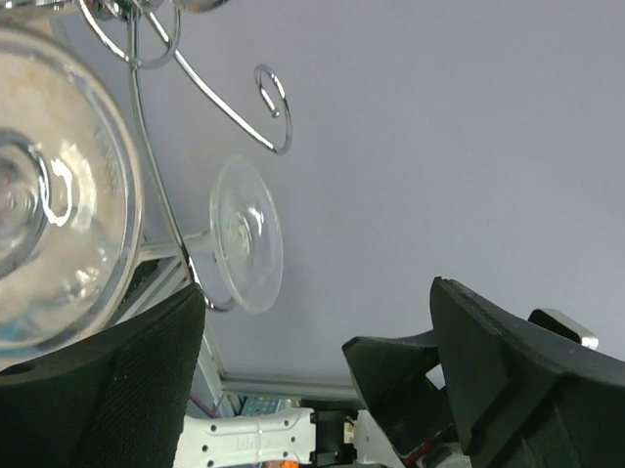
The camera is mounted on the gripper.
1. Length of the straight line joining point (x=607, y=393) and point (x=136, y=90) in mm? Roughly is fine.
631mm.
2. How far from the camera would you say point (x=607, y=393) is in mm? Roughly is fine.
57mm.
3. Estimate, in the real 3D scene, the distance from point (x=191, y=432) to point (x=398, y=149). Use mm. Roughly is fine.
406mm.
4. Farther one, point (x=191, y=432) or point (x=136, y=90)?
Point (x=136, y=90).
